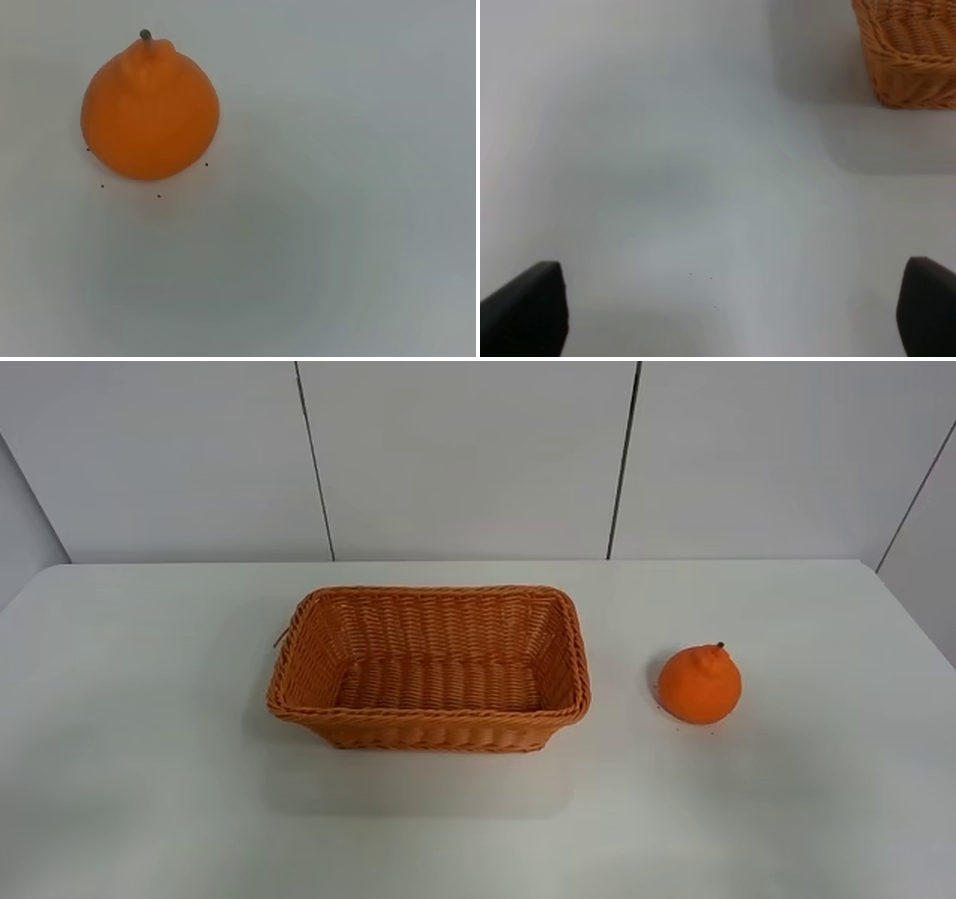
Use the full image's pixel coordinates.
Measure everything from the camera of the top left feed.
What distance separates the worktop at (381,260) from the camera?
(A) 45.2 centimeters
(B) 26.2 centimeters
A
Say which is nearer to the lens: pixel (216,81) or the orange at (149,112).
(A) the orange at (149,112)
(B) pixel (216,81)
A
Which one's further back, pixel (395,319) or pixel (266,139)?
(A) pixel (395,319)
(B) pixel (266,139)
B
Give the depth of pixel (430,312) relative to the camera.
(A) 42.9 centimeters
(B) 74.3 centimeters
A
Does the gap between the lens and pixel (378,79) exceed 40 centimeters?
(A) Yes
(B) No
A
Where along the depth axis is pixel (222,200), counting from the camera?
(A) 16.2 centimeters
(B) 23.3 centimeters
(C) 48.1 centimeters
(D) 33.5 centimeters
C
